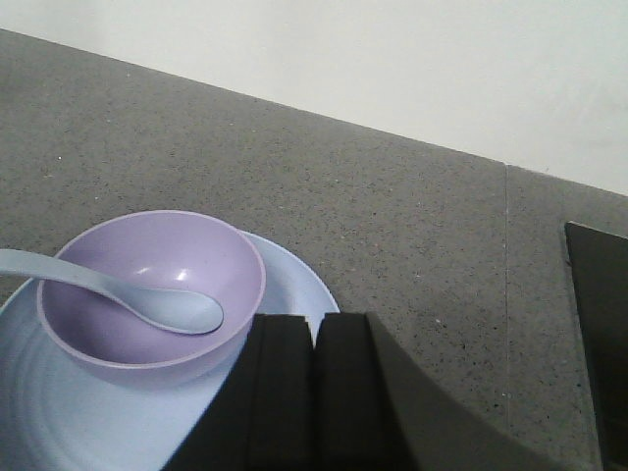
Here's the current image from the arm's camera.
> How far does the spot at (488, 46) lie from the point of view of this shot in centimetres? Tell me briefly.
Its depth is about 53.6cm.
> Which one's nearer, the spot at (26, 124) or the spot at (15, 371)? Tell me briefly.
Closer: the spot at (15, 371)
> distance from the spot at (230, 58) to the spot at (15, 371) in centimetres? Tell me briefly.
approx 46.5cm
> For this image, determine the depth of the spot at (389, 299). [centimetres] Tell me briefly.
About 39.8cm from the camera.
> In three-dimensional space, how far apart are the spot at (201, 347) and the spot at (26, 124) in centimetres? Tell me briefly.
Around 36.7cm, point to point.
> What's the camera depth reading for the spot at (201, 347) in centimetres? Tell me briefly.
About 32.5cm from the camera.
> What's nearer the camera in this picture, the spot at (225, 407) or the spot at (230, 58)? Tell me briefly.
The spot at (225, 407) is nearer.
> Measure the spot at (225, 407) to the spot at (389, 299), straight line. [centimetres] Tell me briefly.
I'd say 33.1cm.
